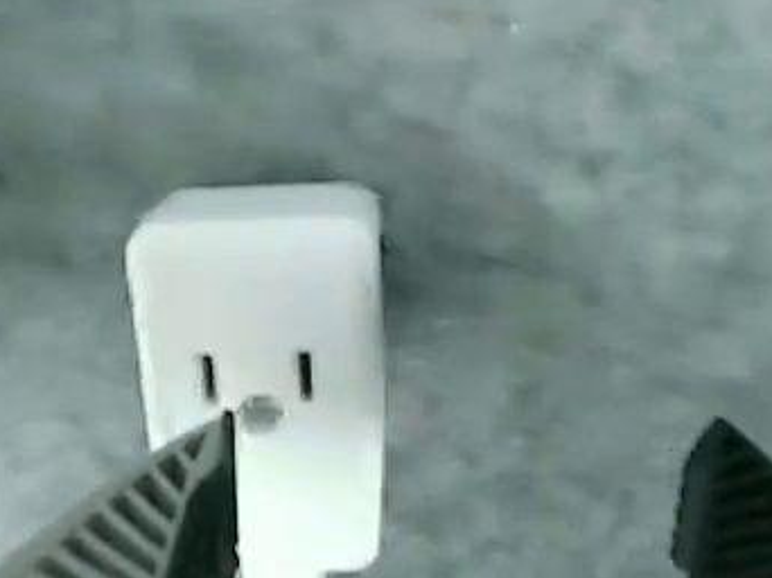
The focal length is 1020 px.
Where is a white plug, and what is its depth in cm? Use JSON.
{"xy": [253, 283], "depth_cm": 12.5}
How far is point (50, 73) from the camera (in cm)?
13.2
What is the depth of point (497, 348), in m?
0.145
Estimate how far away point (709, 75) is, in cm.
12.9
